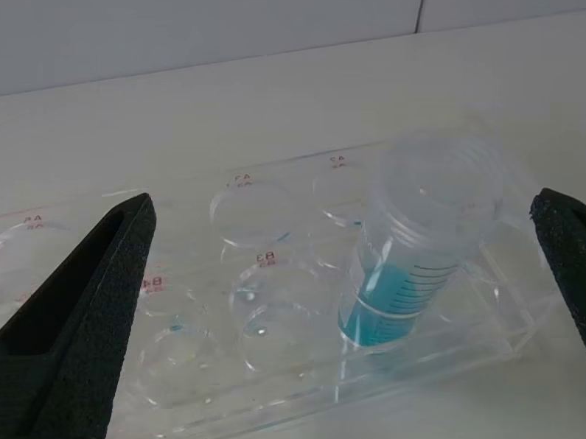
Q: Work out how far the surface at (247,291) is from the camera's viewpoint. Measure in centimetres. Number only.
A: 23.0
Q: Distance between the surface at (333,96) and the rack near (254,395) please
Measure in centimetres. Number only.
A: 20.8
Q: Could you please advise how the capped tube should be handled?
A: Grip gently and keep it upright
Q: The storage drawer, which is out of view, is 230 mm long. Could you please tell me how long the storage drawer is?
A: 230 mm
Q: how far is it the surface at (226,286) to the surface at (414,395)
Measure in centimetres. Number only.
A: 9.9
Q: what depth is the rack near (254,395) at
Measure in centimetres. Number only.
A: 20.0
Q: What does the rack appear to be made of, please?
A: Clear plastic
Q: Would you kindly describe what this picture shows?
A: A clear tube with blue liquid and a translucent cap stands in a transparent rack with labelled round holes on a pale surface, with dark gripper fingers at either side.
